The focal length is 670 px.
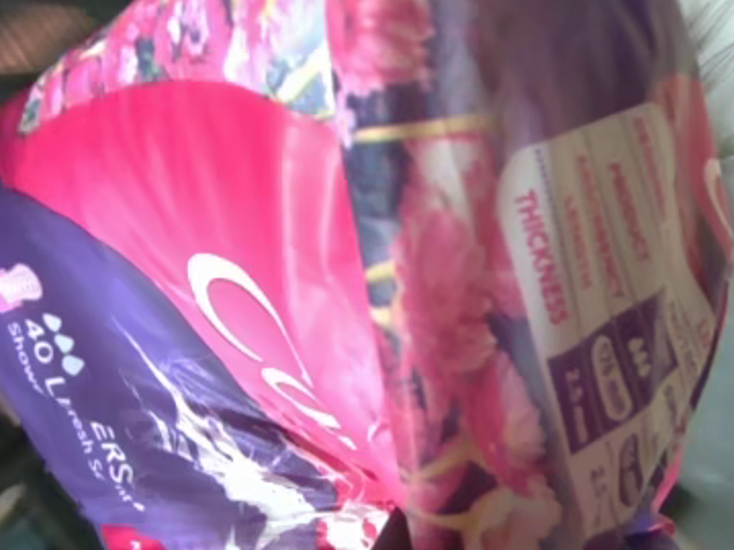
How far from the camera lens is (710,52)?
0.405 ft

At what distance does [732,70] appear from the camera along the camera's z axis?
0.397ft

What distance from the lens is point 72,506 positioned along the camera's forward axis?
0.17m

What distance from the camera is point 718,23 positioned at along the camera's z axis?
0.12 meters

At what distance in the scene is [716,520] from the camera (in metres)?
0.18

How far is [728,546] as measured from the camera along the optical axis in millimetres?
185
